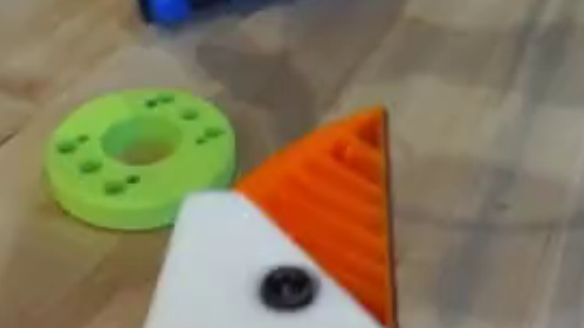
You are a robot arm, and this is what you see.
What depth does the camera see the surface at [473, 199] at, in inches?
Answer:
15.7 in
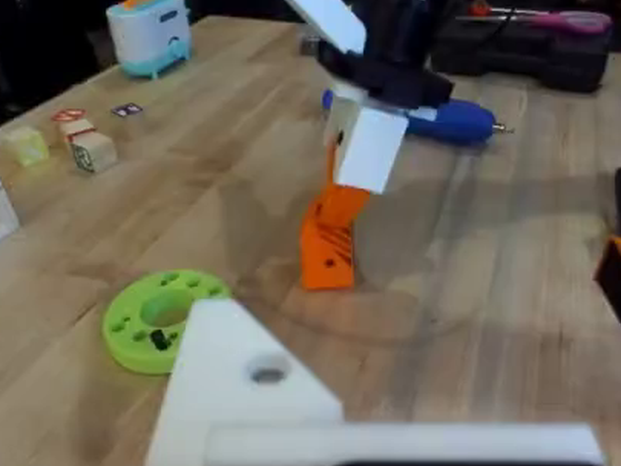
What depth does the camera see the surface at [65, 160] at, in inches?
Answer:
24.5 in
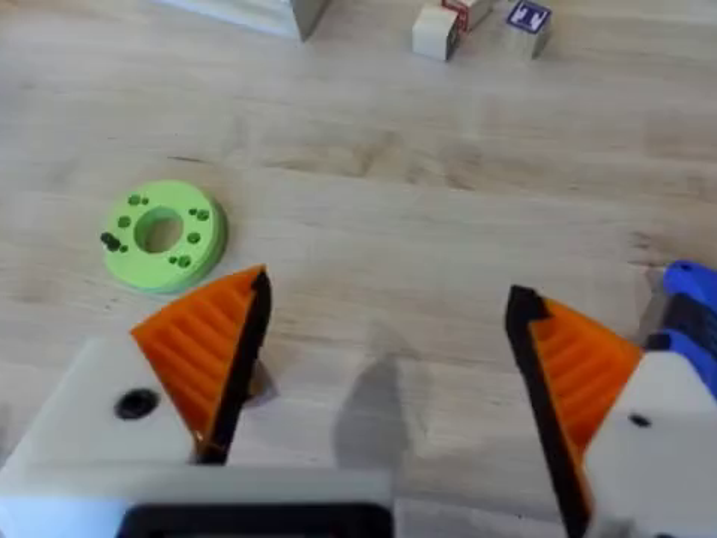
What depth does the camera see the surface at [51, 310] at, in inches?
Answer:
16.8 in
